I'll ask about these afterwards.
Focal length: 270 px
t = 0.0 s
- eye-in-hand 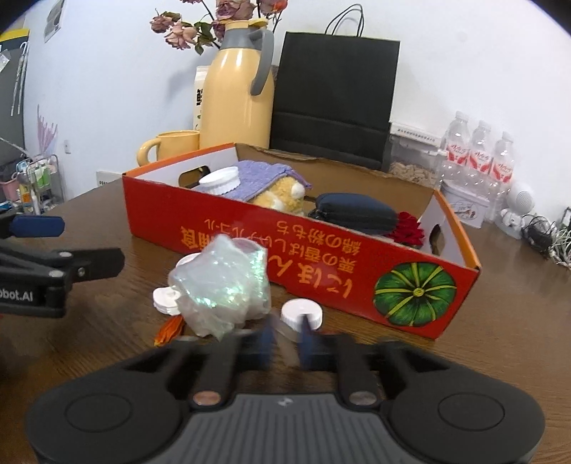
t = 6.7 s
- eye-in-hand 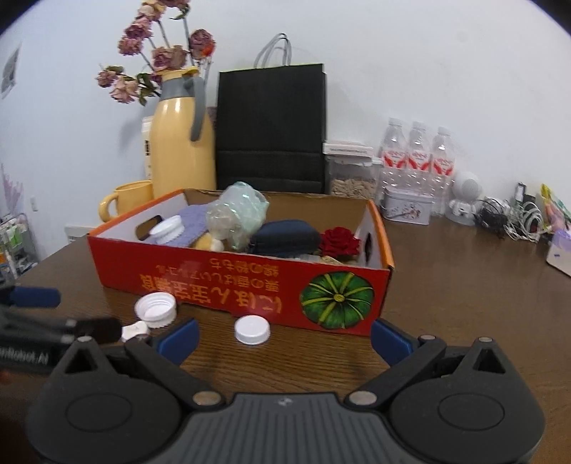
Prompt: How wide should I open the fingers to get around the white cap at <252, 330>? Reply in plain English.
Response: The breadth of the white cap at <252, 330> is about 1.2 inches.

